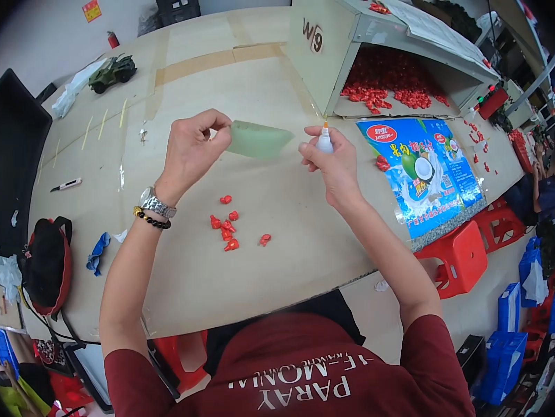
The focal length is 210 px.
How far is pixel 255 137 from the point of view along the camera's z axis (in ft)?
0.978

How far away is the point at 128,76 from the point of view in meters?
0.447

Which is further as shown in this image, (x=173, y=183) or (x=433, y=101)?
(x=433, y=101)

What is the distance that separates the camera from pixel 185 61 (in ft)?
1.623

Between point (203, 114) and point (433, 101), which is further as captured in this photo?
point (433, 101)

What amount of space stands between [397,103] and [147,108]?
66.2 cm

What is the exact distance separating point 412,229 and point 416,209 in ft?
0.158

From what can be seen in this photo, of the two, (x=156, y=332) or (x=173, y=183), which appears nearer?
(x=173, y=183)

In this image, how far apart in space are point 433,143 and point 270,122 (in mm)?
462

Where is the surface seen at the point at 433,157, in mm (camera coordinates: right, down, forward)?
(417, -143, 449)

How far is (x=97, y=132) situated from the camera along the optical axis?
0.398 m

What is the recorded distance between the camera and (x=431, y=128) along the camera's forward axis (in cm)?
48.7

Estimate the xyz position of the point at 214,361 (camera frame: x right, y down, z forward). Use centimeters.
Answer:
(-13.1, 31.4, 34.3)

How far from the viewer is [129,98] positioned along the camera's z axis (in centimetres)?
43.1

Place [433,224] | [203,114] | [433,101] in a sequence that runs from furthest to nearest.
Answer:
[433,101] → [433,224] → [203,114]

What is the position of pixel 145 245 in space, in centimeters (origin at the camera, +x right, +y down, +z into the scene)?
(-15.9, 4.3, 21.9)

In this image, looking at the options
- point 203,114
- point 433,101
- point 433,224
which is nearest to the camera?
point 203,114

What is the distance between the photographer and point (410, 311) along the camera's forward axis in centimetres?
26.8

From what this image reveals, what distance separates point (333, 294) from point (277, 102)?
48.4 cm

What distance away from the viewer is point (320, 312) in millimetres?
458

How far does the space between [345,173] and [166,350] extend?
68.1 centimetres

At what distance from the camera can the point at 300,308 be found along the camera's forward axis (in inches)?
18.48

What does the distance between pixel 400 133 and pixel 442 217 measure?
0.237 metres
